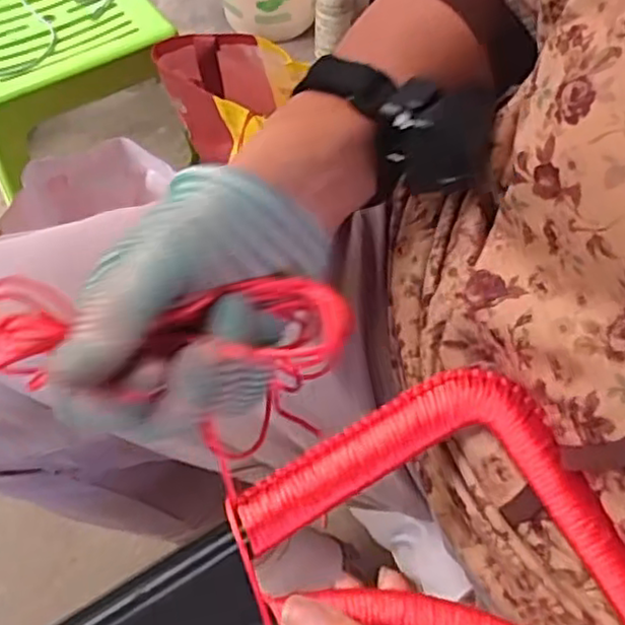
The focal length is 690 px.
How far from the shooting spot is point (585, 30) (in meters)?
0.230

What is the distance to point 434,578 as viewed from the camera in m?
0.436

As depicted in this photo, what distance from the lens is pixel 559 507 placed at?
0.284 m

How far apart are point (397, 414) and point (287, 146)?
123mm

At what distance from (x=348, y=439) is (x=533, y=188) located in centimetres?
12.1

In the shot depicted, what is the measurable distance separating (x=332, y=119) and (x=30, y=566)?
0.673 metres

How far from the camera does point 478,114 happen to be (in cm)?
35.5

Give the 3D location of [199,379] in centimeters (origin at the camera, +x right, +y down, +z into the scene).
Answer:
(-4.1, 2.3, 24.7)

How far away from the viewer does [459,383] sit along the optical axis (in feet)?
0.969

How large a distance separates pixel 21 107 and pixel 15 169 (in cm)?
8.8

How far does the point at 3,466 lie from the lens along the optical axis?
0.412 metres

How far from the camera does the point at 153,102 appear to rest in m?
1.079

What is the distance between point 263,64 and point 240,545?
631 millimetres

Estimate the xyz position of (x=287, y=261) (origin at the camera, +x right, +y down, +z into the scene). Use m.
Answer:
(-0.011, -0.022, 0.283)

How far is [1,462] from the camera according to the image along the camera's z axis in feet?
1.344

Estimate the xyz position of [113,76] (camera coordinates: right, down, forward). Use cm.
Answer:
(-23.3, -27.6, 76.5)

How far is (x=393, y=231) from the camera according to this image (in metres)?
0.382
